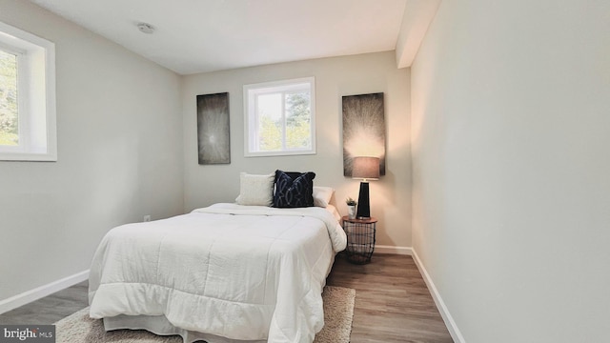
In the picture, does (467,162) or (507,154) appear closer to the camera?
(507,154)

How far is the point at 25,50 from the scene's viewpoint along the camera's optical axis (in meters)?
2.25

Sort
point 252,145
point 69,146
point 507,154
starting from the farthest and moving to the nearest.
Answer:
1. point 252,145
2. point 69,146
3. point 507,154

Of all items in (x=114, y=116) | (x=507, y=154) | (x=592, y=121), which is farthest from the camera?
(x=114, y=116)

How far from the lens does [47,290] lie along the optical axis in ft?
7.27

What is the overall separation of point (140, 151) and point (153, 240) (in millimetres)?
2124

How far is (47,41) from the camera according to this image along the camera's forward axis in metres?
2.28

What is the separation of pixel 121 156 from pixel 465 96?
350cm

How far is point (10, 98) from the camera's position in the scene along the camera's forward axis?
7.19ft

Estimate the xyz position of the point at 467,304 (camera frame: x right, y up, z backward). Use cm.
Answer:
(91, -74, -140)

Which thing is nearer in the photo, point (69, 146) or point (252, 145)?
point (69, 146)

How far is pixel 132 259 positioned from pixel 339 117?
271cm

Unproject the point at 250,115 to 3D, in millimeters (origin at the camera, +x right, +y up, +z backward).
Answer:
(-819, 834, -3754)

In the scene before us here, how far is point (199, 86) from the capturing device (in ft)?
12.9

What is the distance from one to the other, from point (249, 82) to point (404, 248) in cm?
316

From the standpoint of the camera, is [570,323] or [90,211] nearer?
[570,323]

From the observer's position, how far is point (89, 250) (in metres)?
2.62

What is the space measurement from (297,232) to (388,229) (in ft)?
6.23

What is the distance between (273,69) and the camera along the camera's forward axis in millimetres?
3625

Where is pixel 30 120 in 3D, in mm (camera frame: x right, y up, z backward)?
(-2496, 463, -2279)

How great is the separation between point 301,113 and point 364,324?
272 cm

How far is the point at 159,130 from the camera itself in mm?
3566

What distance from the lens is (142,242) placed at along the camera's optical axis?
164 centimetres
